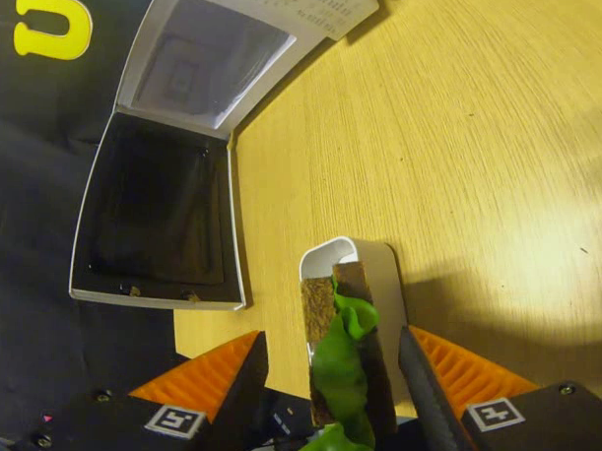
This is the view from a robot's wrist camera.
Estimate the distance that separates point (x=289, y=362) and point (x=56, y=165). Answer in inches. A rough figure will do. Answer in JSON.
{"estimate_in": 46}
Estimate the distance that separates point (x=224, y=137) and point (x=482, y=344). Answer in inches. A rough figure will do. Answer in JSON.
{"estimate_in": 22}
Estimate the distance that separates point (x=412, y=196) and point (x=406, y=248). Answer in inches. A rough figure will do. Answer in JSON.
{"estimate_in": 2}
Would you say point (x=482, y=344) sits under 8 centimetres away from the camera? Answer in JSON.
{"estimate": false}
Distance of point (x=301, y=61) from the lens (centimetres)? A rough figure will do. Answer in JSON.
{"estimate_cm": 42}
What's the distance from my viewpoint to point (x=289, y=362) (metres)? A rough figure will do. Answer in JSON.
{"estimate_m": 0.38}
